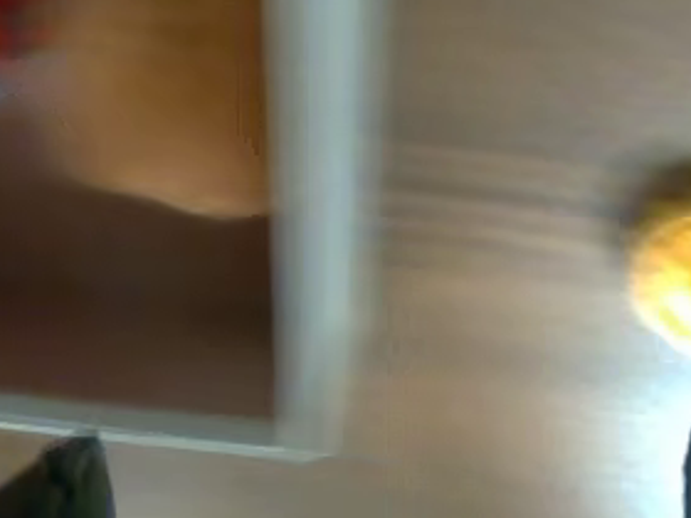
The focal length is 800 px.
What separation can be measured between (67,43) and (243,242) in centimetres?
11.1

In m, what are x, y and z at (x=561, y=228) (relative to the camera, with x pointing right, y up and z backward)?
(0.081, 0.012, -0.296)

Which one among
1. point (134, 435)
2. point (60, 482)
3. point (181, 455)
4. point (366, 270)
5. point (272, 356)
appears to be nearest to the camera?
point (60, 482)

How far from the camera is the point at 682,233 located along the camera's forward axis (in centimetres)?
27.1

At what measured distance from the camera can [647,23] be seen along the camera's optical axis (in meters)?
0.263

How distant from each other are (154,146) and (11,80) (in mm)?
116

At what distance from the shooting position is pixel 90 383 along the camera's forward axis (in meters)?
0.276

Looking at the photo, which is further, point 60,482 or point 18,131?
point 18,131

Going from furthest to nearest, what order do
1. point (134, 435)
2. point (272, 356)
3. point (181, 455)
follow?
point (181, 455), point (272, 356), point (134, 435)

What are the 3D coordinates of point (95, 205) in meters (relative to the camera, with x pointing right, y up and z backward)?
(-0.099, 0.022, -0.321)

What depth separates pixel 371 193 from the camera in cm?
30.3

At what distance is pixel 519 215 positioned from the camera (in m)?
0.297

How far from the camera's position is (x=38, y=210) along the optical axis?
12.83 inches

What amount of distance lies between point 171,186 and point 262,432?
79mm

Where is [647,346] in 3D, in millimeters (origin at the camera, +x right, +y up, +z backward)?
(117, -33, -309)

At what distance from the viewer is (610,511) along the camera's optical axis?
0.342 meters

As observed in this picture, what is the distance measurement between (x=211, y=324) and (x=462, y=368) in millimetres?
102

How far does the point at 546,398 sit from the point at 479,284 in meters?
0.056

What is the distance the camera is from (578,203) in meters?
0.291

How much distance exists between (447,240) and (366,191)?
0.036 meters

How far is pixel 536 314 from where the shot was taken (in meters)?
0.312

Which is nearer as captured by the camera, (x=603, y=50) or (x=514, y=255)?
(x=603, y=50)

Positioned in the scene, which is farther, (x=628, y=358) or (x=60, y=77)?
(x=628, y=358)
